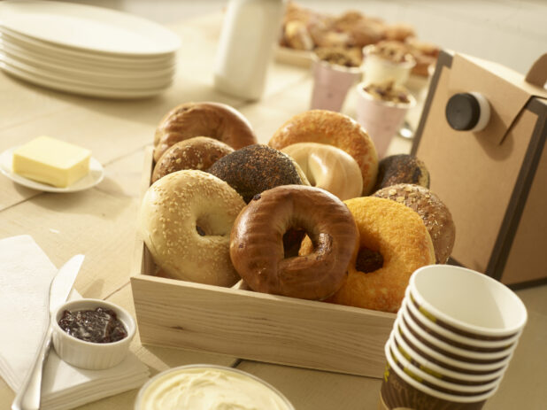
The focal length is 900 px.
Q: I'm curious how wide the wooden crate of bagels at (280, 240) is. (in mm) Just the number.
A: 263
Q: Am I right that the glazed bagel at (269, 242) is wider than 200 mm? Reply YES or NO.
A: NO
